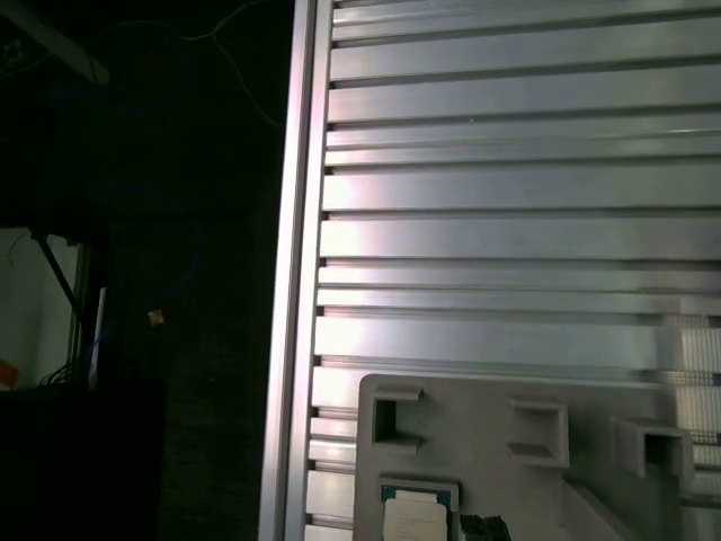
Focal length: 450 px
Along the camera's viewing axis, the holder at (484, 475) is 0.334 meters out.
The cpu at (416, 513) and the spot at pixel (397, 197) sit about 0.236 meters from each other.
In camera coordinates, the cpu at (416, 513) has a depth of 0.324 meters.
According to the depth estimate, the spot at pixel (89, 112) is 1.414 meters from the camera.
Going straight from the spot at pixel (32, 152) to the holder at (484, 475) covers 1.655 meters.
